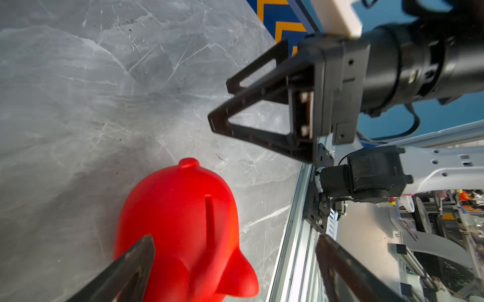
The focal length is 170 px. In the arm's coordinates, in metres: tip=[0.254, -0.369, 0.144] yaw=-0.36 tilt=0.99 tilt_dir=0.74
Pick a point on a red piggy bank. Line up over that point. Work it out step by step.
Red piggy bank: pixel (179, 206)
Spot straight below the gripper: (213, 239)
Offset right in the picture ≈ -0.023 m
Offset up in the picture ≈ 0.019 m
Picture right, in the arm's axes = (cos(yaw), sin(yaw)) = (cos(-0.36), sin(-0.36)) = (0.936, -0.352)
Picture up, in the arm's axes = (-sin(yaw), cos(yaw)) = (0.352, 0.936)
Move = offset right × picture right + offset up × picture up = -0.023 × (0.936, -0.352) + 0.019 × (0.352, 0.936) = (-0.015, 0.026) m
New position = tip + move = (0.254, -0.369) + (-0.015, 0.026) = (0.239, -0.343) m
Distance to move = √((-0.015)² + 0.026²) = 0.030 m
Lined up before the move (within 0.02 m)? 0.030 ≥ 0.02, so no
